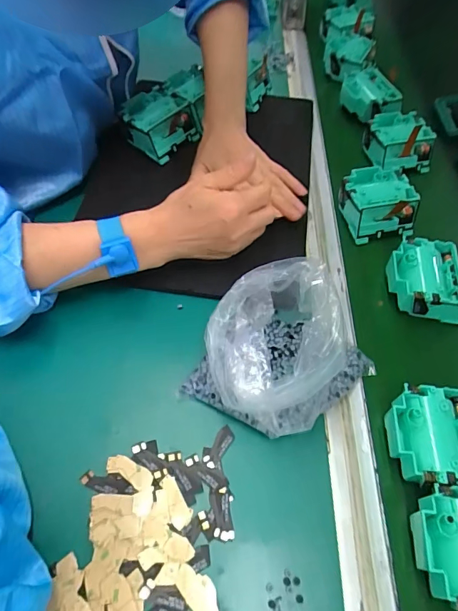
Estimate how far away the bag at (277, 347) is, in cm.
31.6
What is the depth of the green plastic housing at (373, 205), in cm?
46.9
